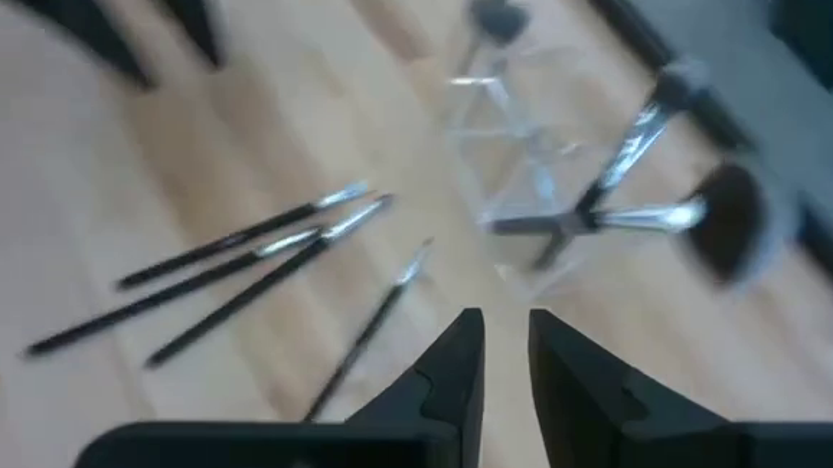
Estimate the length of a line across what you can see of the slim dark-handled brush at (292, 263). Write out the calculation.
Actual size ≈ 15.4 cm
Endpoints: (147, 368), (388, 195)
Size in the image = √((388 − 147)² + (368 − 195)²) = 297 px
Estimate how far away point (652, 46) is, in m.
0.422
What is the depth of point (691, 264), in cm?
34.2
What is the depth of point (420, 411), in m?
0.061
